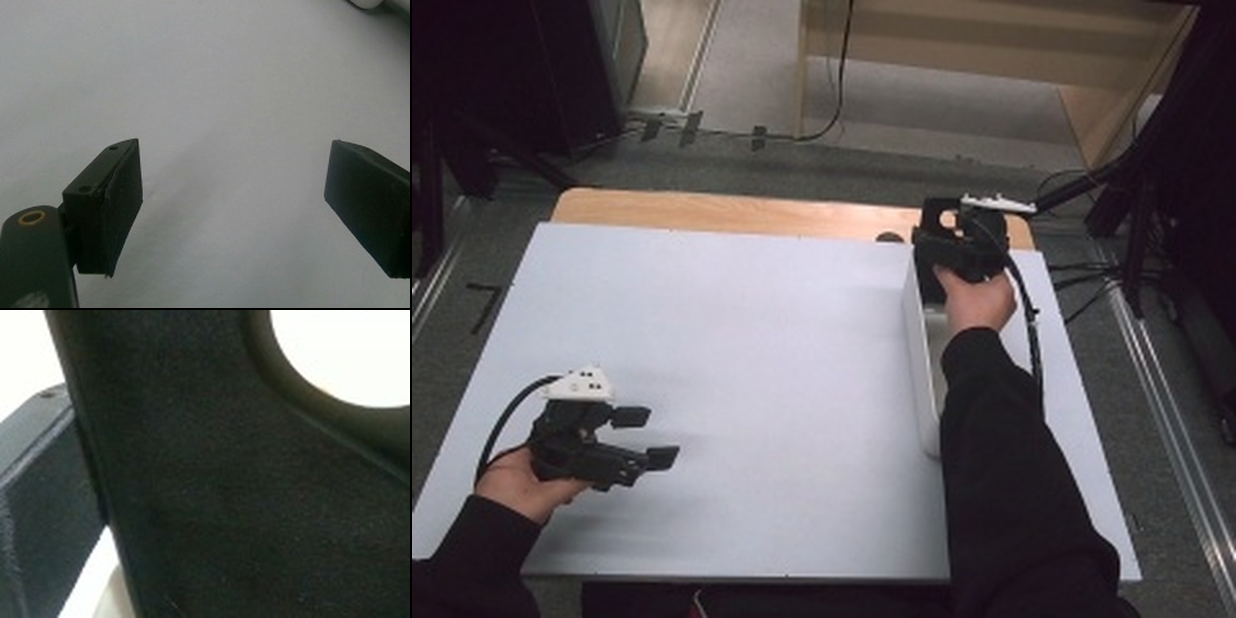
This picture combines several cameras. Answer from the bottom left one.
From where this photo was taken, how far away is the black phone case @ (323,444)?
3.0 inches
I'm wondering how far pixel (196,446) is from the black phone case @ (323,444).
0.7 inches
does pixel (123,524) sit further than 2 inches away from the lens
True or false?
true
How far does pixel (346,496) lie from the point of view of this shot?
3.2 inches
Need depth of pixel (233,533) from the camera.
3.5 inches
